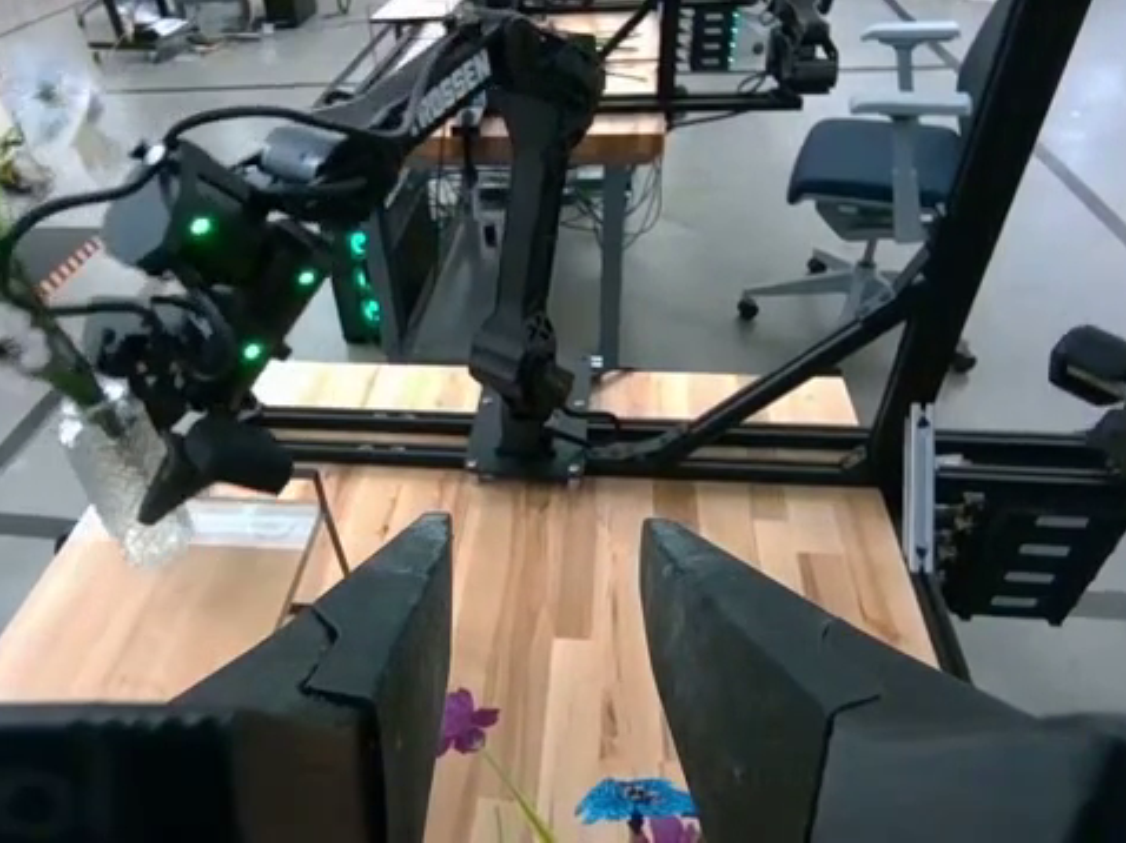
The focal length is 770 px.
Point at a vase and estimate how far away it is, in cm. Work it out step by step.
Pixel: (109, 434)
Edge pixels: (87, 498), (159, 462)
Size in pixels = √((159 - 87)² + (498 - 462)²) = 80 px
Physical size ≈ 5.2 cm
Distance from the camera = focal length × physical size / size in pixels = 770 × 5.2 / 80 = 50.0 cm
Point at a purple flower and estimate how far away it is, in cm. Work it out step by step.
Pixel: (469, 721)
Edge pixels: (466, 753), (473, 694)
Size in pixels = √((473 - 466)² + (753 - 694)²) = 59 px
Physical size ≈ 4.5 cm
Distance from the camera = focal length × physical size / size in pixels = 770 × 4.5 / 59 = 58.7 cm
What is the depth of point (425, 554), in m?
0.092
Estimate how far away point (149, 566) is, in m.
0.563
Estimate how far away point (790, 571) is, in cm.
70.5
